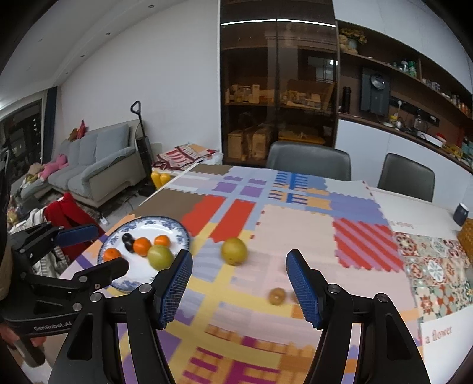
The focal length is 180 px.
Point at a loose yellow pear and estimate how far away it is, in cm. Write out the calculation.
Position in the image: (234, 251)
Edges: (225, 240), (243, 263)
Apparent span = sqrt((243 - 225)**2 + (263 - 240)**2) = 29 px
True span ~ 5.0 cm
Depth = focal length * true span / apparent span = 180 * 5.0 / 29 = 31.0 cm
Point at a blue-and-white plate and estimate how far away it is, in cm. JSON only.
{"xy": [174, 229], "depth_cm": 39.0}
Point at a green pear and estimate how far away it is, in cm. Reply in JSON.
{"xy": [160, 257], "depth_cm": 28.1}
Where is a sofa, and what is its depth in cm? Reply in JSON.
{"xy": [97, 165], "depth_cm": 135.0}
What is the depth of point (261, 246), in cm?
36.2
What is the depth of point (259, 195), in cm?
53.8
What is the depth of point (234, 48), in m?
0.947
